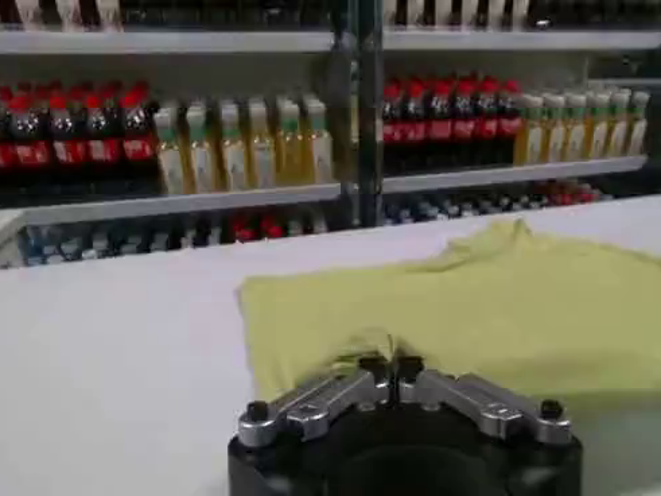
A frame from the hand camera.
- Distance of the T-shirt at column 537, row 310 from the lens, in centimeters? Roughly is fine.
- 46 centimeters from the camera.
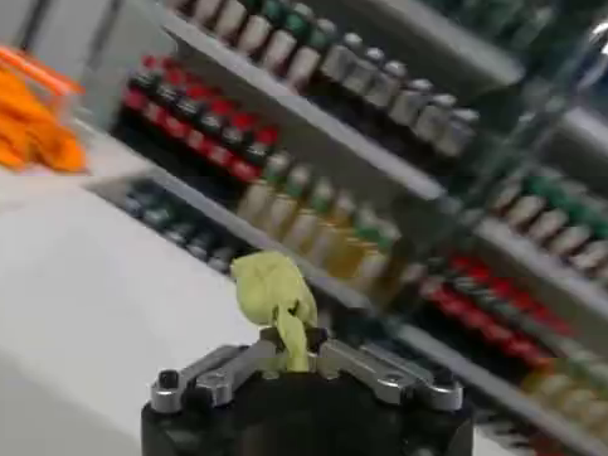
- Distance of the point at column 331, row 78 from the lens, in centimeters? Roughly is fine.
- 110 centimeters from the camera.
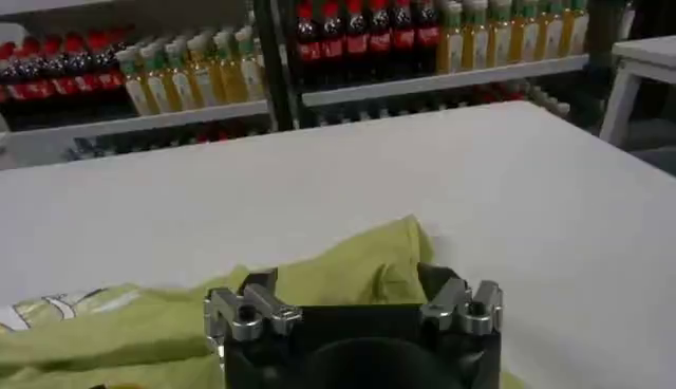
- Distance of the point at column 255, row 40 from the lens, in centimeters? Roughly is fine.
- 96 centimeters from the camera.
